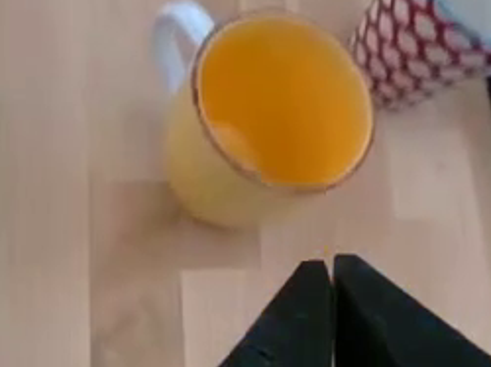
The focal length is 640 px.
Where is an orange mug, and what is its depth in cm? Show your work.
Position in the image: (297, 114)
Edge pixels: (168, 117), (367, 97)
Apparent size = sqrt((367 - 168)^2 + (117 - 97)^2) = 200 px
Physical size: about 9.3 cm
Depth = focal length * physical size / apparent size = 640 * 9.3 / 200 = 29.8 cm
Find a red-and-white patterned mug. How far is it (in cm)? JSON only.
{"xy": [460, 22], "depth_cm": 33.0}
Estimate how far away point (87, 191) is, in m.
0.33
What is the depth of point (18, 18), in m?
0.35
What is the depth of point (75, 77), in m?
0.35
